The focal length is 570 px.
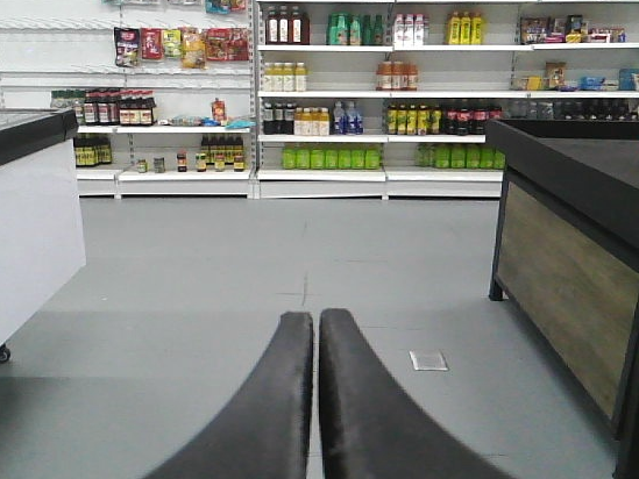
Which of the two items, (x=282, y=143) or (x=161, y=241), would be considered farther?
(x=282, y=143)

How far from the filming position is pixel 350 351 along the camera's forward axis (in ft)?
0.326

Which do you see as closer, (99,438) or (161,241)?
(99,438)

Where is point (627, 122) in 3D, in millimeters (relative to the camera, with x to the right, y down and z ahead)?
(1158, -442, 2188)

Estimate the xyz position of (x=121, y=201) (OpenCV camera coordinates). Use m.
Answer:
(-1.320, -0.253, 3.833)

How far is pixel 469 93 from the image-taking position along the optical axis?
3.861m

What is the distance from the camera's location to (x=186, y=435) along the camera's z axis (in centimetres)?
161.0

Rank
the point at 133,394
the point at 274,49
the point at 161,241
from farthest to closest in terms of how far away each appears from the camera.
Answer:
the point at 274,49 → the point at 161,241 → the point at 133,394

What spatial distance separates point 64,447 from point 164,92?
2982mm

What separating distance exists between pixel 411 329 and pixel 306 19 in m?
2.475

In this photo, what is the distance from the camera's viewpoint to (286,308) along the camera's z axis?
2341mm

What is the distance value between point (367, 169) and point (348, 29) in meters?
0.949

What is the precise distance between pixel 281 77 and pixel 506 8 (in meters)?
1.600

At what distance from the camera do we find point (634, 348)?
52.70 inches

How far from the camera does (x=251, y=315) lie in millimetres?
2281

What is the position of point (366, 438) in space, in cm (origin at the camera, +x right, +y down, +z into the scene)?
(0.6, 2.5, 7.5)

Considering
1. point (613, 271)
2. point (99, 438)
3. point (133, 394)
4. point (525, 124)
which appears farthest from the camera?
point (525, 124)

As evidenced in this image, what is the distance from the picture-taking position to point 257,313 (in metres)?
2.303

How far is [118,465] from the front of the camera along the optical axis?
58.91 inches

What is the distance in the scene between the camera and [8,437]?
5.220 feet

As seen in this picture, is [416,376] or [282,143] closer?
[416,376]

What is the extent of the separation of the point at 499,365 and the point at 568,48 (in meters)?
2.614

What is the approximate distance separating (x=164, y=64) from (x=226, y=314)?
238.5 cm
